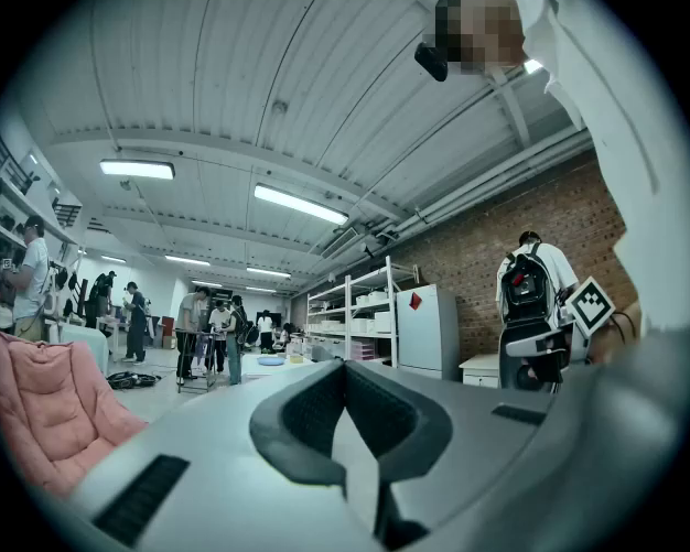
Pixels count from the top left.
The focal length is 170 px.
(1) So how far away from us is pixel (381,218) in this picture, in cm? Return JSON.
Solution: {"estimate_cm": 283.4}
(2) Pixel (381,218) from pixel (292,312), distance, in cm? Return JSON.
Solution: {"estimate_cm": 480.4}
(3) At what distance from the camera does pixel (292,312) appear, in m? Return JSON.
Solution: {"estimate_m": 6.064}
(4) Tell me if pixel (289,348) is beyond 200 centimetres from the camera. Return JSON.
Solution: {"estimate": true}
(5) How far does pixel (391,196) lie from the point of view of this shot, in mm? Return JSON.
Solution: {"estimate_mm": 2322}
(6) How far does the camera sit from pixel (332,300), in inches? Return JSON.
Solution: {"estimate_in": 178.3}
